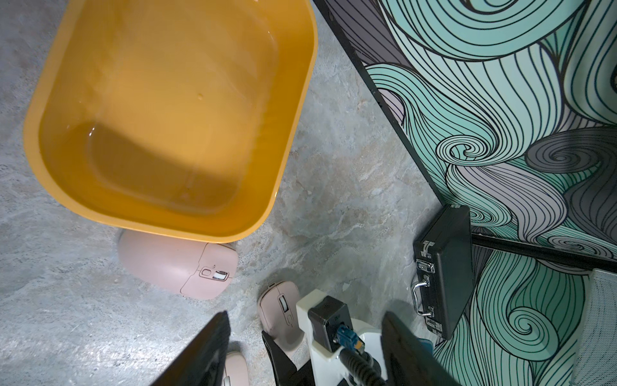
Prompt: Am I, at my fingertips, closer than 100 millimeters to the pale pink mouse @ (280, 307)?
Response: no

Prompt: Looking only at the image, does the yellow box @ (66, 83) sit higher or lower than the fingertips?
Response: The yellow box @ (66, 83) is higher in the image.

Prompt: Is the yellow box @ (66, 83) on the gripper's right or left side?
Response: Looks like left.

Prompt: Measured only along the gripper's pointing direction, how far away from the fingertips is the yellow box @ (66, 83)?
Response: That'd be 87 millimeters.

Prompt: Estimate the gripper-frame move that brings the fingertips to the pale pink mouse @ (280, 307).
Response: You'd move 32 millimeters left, 166 millimeters down and 133 millimeters forward.

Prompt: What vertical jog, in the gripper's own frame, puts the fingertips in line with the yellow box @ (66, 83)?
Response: The TCP, moving up or down in the gripper's own frame to center on the yellow box @ (66, 83), needs to go 87 millimeters up.

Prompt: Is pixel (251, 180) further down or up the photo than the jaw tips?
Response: In the photo, pixel (251, 180) appears further up.

